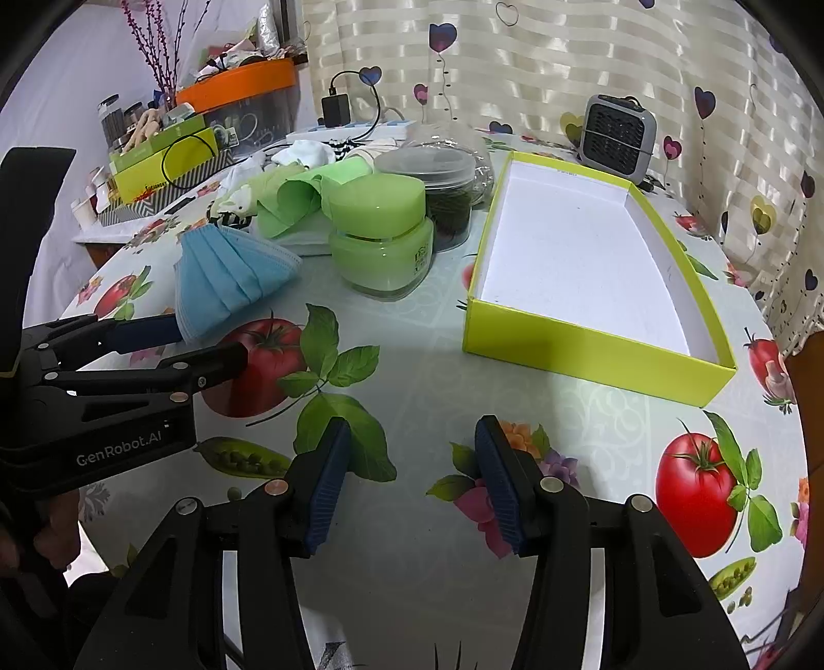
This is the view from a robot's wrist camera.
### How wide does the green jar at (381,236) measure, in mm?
The estimated width of the green jar at (381,236) is 57 mm.

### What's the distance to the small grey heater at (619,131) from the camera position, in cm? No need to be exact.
The small grey heater at (619,131) has a depth from the camera of 31 cm.

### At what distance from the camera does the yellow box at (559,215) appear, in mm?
The yellow box at (559,215) appears at a camera distance of 251 mm.

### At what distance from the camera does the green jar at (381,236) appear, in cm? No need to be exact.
The green jar at (381,236) appears at a camera distance of 15 cm.

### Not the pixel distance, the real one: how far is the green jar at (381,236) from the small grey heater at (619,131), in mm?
The distance separating the green jar at (381,236) and the small grey heater at (619,131) is roughly 441 mm.

